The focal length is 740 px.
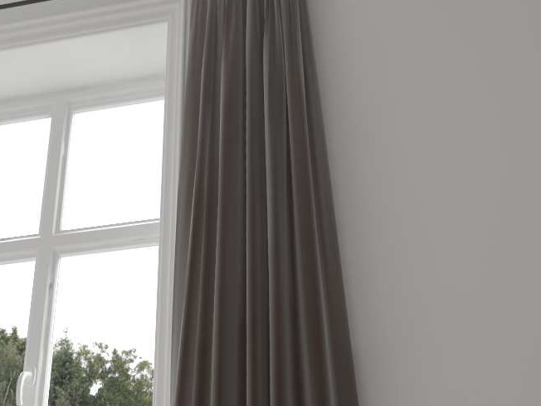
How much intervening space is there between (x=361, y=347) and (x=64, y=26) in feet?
5.26

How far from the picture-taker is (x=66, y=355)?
100 inches

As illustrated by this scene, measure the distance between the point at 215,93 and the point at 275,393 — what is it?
979 millimetres

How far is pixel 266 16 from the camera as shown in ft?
7.67

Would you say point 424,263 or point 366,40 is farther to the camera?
point 366,40

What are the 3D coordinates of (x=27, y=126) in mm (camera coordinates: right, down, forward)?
(-963, -303, 2999)

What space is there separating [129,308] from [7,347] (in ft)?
1.50

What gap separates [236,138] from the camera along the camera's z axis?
216 cm

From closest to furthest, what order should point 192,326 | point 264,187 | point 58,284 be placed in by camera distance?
point 192,326 < point 264,187 < point 58,284

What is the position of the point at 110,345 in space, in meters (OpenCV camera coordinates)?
(-0.54, 0.48, 2.52)

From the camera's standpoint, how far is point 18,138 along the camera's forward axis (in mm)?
2986

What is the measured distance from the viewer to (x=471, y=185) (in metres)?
2.04

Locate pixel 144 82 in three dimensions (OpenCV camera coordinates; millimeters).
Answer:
(-486, -466, 2902)

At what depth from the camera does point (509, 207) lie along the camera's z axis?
199 centimetres

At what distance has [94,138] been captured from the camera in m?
2.89

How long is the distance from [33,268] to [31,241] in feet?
0.33

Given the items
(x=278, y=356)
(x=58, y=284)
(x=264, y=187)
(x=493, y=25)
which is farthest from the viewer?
(x=58, y=284)

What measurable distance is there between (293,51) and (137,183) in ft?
2.78

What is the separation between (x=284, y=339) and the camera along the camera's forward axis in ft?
6.02

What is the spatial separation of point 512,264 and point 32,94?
2.01 metres

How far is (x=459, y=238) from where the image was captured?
6.53 ft

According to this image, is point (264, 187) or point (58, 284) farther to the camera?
point (58, 284)

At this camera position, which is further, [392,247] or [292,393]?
[392,247]
